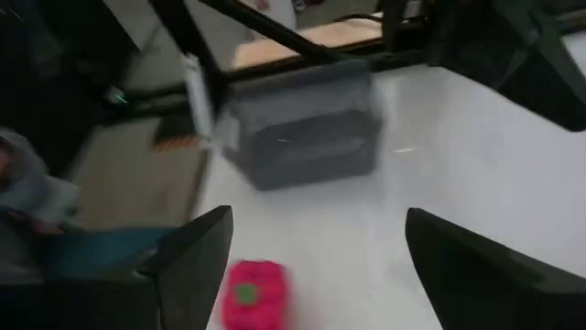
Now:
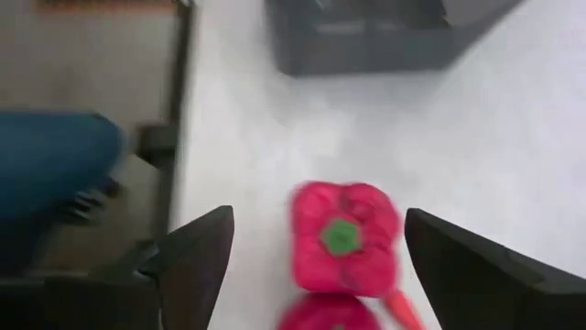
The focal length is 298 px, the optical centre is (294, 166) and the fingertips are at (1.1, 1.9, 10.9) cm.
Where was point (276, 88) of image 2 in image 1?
[253, 200]
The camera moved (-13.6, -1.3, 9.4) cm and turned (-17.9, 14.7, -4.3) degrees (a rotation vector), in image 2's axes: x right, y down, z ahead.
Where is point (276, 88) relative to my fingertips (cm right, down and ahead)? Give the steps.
In image 1: (253, 200)
Lens distortion: small
Without the rotation = (253, 200) rotated by (17.9, -14.7, 4.3) degrees = (169, 98)
Parallax in x = 169 - 276 = -107 px
Pixels from centre = 169 - 294 = -125 px
Depth = (focal length * move right - pixels from centre * move ahead) / parallax = (298 * (-13.6) - (-125) * 9.4) / (-107) = (-4052.8 - (-1175)) / (-107) = -2877.8 / (-107) = 26.9 cm
Right of the camera = (x - centre x) * depth / focal length = (276 - 294) * 26.9 / 298 = -1.6 cm
Down from the camera = (y - centre y) * depth / focal length = (88 - 166) * 26.9 / 298 = -7.0 cm
Offset = (right, down, depth) - fingertips = (-1.6, -7.0, 26.9) - (1.1, 1.9, 10.9) = (-2.7, -8.9, 16.0) cm
Between the fingers? no
